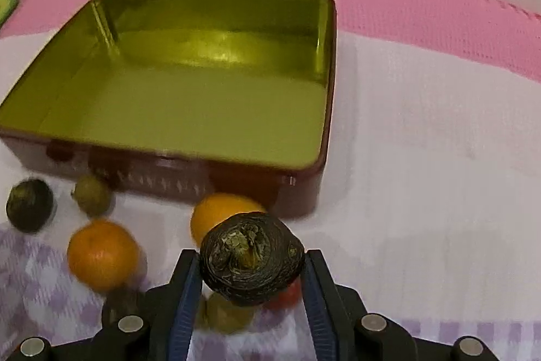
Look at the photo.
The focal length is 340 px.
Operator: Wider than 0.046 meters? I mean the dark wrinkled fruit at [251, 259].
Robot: No.
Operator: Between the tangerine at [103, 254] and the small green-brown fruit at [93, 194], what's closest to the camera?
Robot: The tangerine.
